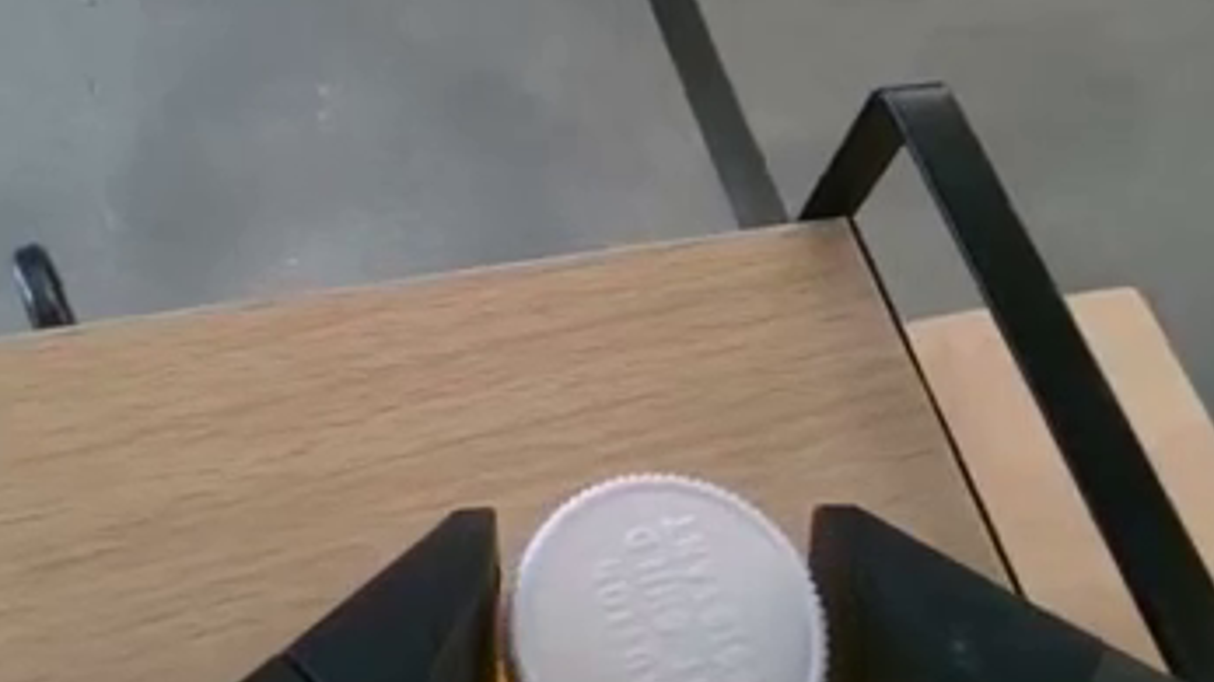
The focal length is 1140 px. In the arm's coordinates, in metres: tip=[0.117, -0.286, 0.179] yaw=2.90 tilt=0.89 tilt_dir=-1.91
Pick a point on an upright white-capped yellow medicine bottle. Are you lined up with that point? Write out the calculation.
Upright white-capped yellow medicine bottle: at (652, 645)
Going straight down, the gripper lands at: (672, 551)
Offset right in the picture ≈ -0.005 m
Offset up in the picture ≈ -0.014 m
Picture right, in the arm's axes = (cos(yaw), sin(yaw)) = (cos(2.90), sin(2.90)) = (-0.971, 0.239)
Picture up, in the arm's axes = (-sin(yaw), cos(yaw)) = (-0.239, -0.971)
Move = offset right × picture right + offset up × picture up = -0.005 × (-0.971, 0.239) + (-0.014) × (-0.239, -0.971) = (0.008, 0.012) m
Goal = tip + move = (0.117, -0.286) + (0.008, 0.012) = (0.125, -0.274) m
Distance to move = √(0.008² + 0.012²) = 0.014 m
Lined up (within 0.02 m)? 0.014 < 0.02, so yes
